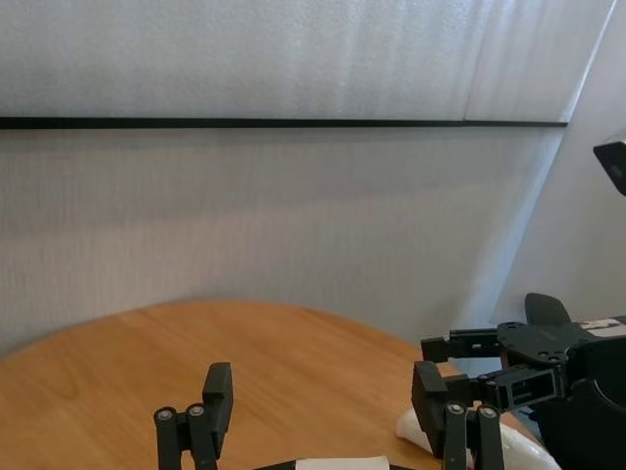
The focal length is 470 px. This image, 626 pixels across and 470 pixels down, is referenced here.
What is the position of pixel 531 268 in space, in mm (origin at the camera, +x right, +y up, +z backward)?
(582, -89, -1256)

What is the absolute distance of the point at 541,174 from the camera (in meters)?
1.19

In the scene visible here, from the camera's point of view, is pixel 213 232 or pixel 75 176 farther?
pixel 213 232

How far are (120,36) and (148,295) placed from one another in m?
0.31

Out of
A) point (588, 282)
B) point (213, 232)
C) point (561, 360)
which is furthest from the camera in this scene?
point (588, 282)

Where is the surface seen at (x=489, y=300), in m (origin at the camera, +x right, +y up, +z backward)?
(0.489, -0.181, -1.305)

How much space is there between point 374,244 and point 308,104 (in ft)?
1.09

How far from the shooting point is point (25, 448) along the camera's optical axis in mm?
377

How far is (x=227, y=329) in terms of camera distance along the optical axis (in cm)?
57.9

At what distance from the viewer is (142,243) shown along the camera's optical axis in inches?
22.28

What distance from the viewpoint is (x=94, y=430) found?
0.40 m

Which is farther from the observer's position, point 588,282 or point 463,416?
point 588,282

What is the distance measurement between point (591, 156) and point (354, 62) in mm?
771

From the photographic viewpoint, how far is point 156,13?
0.47m

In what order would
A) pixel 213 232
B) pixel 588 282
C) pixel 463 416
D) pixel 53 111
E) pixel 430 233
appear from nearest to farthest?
pixel 463 416
pixel 53 111
pixel 213 232
pixel 430 233
pixel 588 282

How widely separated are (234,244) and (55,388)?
0.966 feet

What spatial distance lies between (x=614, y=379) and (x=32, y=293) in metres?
0.54

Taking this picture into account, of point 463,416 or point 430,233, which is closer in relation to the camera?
point 463,416

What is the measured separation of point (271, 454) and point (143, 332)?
233 mm

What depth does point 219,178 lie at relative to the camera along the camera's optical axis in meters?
0.60

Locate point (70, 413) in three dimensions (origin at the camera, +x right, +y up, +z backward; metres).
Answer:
(-0.226, -0.167, -0.418)

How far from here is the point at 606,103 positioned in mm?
1092

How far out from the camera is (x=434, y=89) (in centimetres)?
78.5
